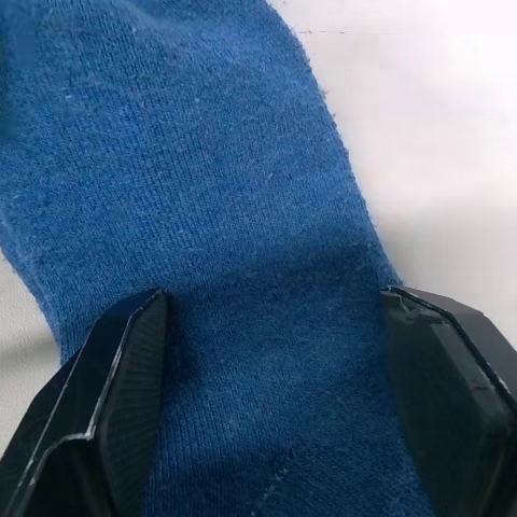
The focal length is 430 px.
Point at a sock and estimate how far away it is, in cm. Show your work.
Location: (141, 144)
Opposite edges: (45, 315), (356, 186)
Apparent size = sqrt((356 - 45)**2 + (315 - 186)**2) = 337 px
Actual size ~ 7.9 cm
Depth = focal length * actual size / apparent size = 430 * 7.9 / 337 = 10.1 cm
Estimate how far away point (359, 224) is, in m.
0.10
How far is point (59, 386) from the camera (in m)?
0.07
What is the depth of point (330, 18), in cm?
13.6
